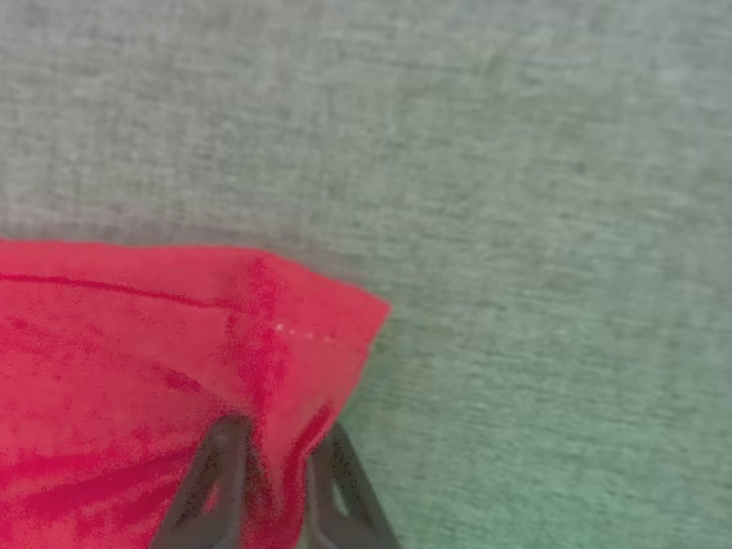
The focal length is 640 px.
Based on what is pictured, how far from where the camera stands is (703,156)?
3.90 inches

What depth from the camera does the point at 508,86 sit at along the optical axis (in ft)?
0.32

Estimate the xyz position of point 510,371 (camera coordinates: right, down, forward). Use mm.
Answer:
(21, 15, 98)

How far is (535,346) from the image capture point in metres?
0.10

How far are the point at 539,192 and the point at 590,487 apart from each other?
4.5cm

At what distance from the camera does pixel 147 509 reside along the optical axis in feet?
0.30

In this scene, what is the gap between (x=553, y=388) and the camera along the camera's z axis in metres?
0.10

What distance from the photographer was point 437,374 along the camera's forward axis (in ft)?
0.32

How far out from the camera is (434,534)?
0.10 meters

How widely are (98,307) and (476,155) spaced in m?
0.06

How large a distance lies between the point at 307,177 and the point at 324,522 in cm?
4.9

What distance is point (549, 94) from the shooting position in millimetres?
97

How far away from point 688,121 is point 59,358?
97 millimetres

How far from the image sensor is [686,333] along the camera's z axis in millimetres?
100

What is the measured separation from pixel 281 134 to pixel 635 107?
1.98 inches

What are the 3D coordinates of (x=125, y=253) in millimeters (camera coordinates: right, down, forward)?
(-35, -3, 91)

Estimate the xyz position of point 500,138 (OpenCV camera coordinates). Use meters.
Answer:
(0.019, -0.019, 0.097)
